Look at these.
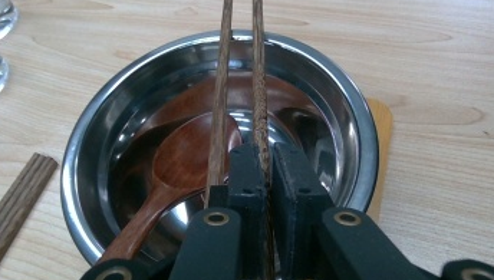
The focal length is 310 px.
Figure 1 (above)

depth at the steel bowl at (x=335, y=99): 15 centimeters
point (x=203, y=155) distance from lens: 16 centimeters
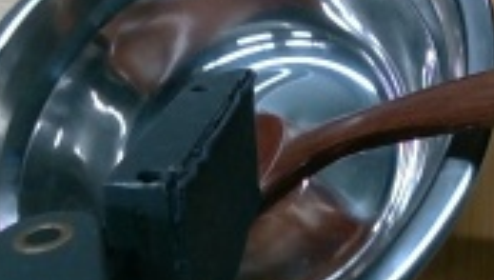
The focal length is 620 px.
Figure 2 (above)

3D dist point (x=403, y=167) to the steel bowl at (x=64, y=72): 10 centimeters
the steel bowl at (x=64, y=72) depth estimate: 19 centimeters
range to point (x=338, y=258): 15 centimeters
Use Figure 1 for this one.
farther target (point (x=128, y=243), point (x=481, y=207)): Point (x=481, y=207)
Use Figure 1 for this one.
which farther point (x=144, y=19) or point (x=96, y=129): Point (x=144, y=19)
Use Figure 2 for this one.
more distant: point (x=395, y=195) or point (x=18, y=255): Point (x=395, y=195)
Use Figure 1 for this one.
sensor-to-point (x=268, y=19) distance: 25 centimeters
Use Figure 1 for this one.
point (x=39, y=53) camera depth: 26 centimeters
